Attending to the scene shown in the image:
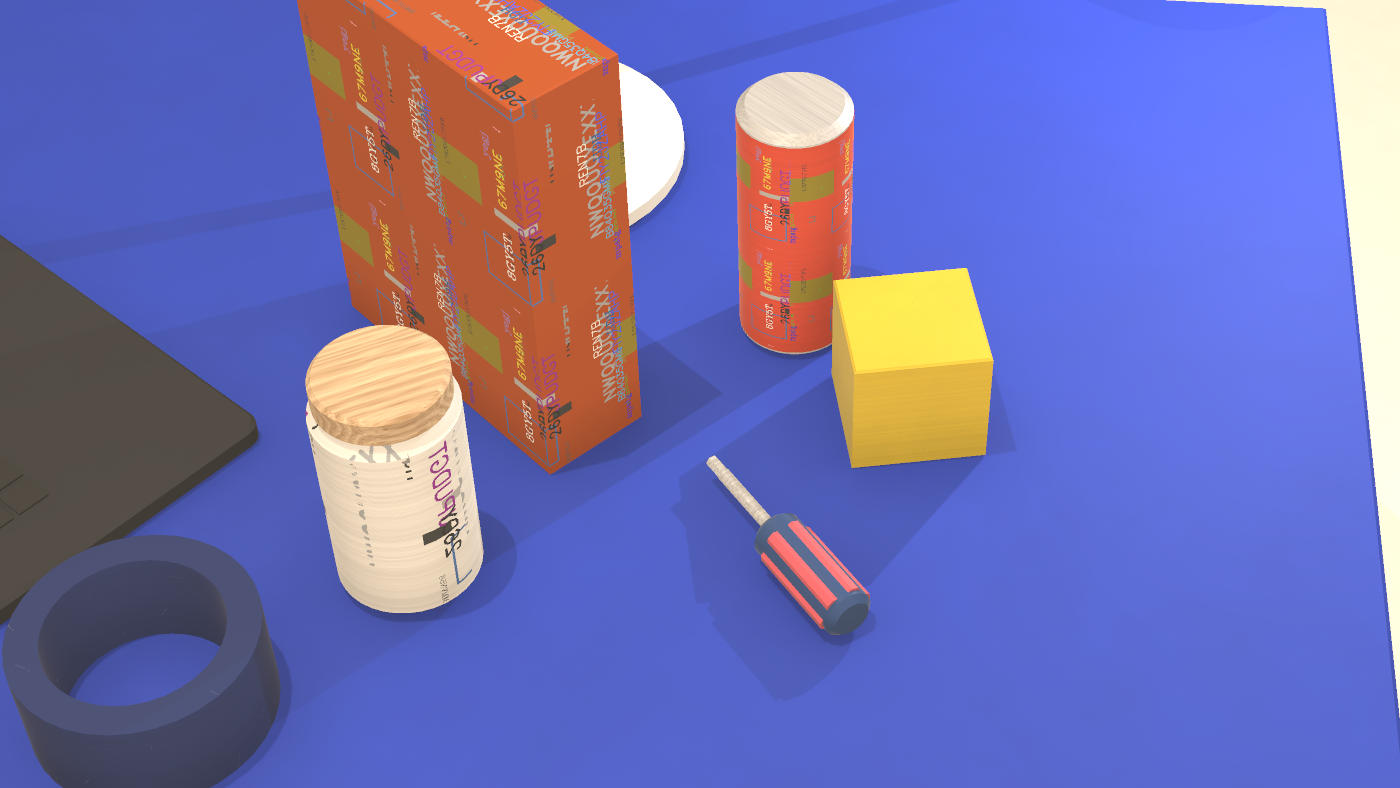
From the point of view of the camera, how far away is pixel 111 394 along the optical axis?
1.092 meters

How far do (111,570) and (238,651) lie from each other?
76mm

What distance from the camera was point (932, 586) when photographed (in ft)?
3.315

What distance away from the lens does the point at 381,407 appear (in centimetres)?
92.8

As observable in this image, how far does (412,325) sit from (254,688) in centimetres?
22.4

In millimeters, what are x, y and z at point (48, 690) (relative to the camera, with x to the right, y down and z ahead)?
(-258, 117, 922)

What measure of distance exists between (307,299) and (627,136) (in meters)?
0.188

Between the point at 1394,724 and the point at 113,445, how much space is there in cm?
57.6

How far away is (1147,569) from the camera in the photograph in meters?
1.014

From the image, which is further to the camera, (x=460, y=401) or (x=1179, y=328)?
(x=1179, y=328)

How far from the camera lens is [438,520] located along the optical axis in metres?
0.969

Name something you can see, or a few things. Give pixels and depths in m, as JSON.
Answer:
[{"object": "can", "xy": [793, 208], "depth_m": 1.046}, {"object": "jar", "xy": [394, 468], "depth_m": 0.937}]

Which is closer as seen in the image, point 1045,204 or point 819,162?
point 819,162

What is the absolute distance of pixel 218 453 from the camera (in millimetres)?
1065

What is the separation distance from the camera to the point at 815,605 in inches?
38.70

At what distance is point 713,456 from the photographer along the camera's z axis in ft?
3.439

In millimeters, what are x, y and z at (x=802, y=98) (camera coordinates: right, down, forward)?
(46, -132, 1039)

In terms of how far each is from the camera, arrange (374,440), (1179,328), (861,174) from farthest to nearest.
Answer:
(861,174), (1179,328), (374,440)
